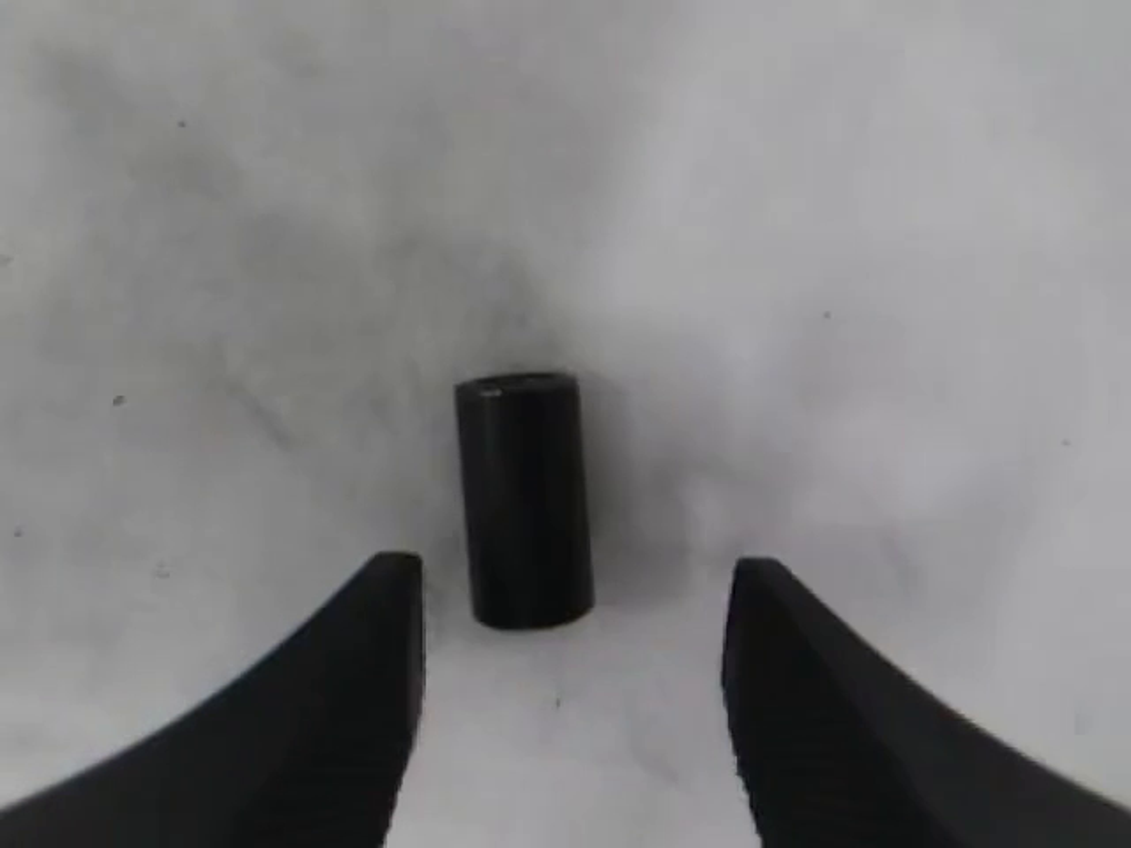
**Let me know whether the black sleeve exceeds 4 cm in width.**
No.

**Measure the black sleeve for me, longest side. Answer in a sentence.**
At full length, the black sleeve measures close to 3.5 cm.

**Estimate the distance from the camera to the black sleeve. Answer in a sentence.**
Looking through the camera, the black sleeve is about 11.8 cm away.

